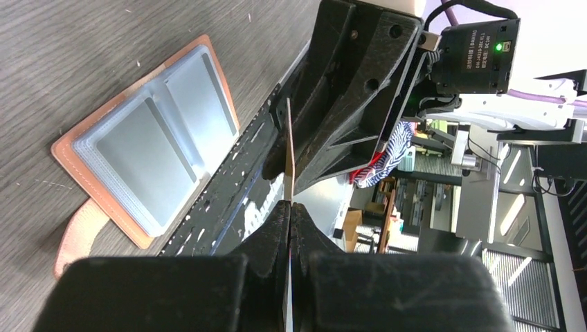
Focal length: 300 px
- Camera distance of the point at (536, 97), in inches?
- The depth of the point at (536, 97) is 14.0 in.
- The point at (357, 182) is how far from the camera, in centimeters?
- The depth of the point at (357, 182) is 89.9 cm.
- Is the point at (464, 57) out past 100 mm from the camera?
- Yes.
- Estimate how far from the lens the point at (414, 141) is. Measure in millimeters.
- The point at (414, 141) is at a depth of 1368 mm.
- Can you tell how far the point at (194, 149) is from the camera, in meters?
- The point at (194, 149) appears at a camera distance of 0.252 m.
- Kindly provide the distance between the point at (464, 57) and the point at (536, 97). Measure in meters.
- The direct distance between the point at (464, 57) and the point at (536, 97) works out to 0.206 m.
